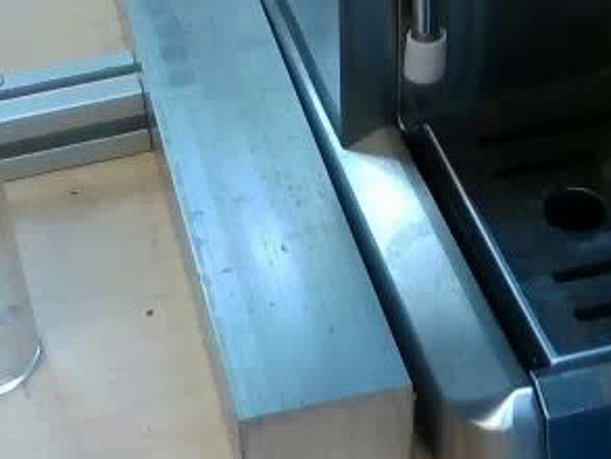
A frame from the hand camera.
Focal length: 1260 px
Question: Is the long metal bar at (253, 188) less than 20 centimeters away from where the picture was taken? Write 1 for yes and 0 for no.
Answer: 0

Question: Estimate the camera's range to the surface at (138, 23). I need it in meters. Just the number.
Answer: 0.493

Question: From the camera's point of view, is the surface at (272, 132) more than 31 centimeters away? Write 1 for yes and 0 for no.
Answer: 1

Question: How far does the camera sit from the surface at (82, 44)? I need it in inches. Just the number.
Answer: 22.6

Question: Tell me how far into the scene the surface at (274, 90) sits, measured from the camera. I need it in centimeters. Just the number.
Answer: 45.6

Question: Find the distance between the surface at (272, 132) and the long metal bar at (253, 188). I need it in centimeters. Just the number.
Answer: 2.9

